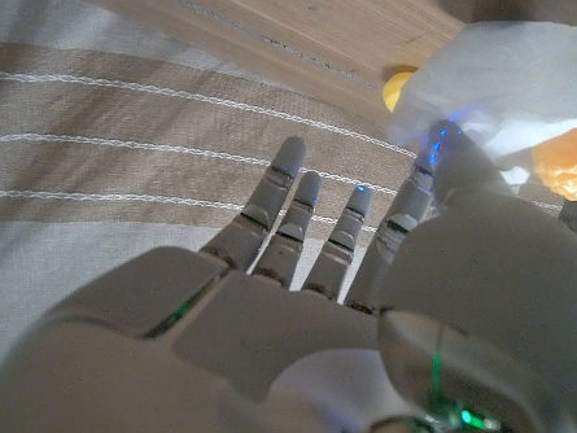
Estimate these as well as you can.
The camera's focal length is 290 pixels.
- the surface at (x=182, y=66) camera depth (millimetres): 643
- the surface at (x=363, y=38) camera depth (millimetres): 289
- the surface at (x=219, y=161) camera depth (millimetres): 693
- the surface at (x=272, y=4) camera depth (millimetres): 299
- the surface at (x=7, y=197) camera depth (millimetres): 672
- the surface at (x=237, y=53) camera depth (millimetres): 551
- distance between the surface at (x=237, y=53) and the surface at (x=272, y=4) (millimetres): 274
